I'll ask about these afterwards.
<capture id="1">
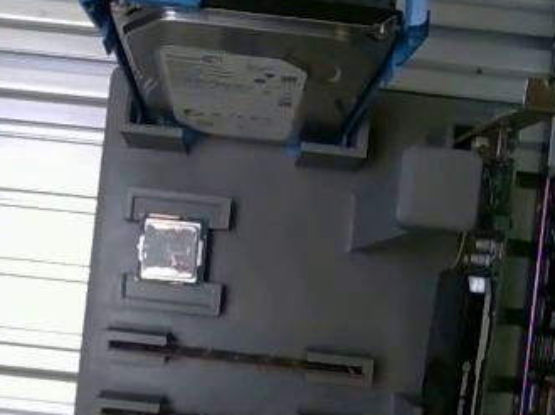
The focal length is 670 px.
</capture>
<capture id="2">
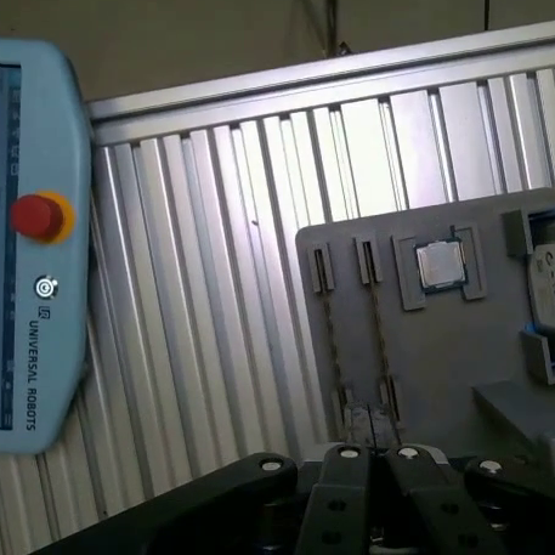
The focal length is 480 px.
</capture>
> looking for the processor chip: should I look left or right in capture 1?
left
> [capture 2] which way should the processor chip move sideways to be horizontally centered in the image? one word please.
left
